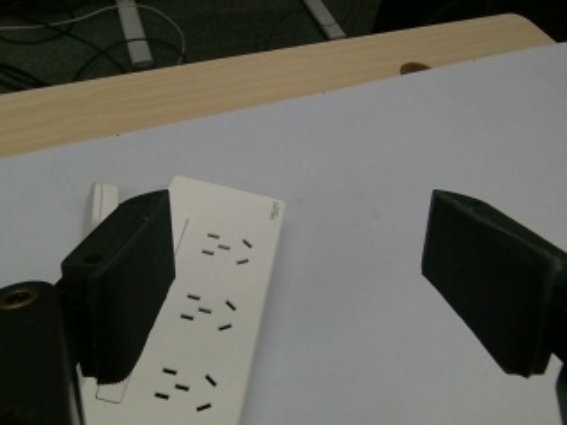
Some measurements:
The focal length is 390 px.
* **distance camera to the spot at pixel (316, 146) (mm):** 346
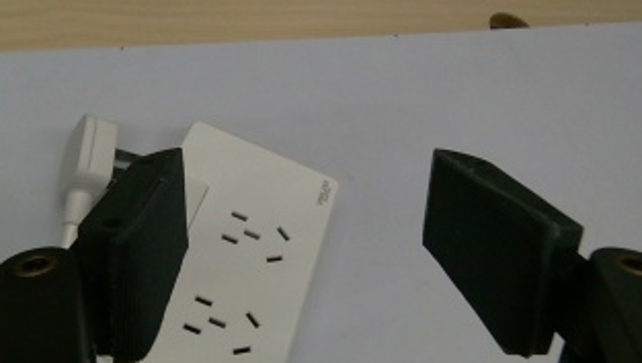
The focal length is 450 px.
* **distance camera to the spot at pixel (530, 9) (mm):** 451
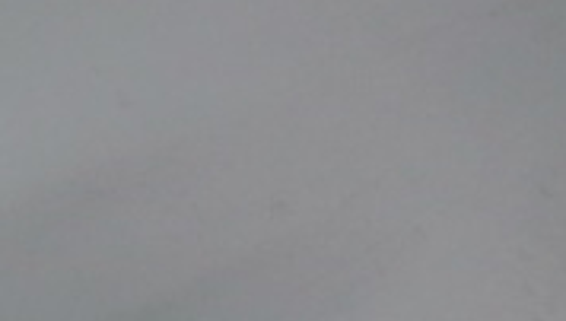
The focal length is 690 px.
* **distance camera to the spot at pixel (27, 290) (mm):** 232
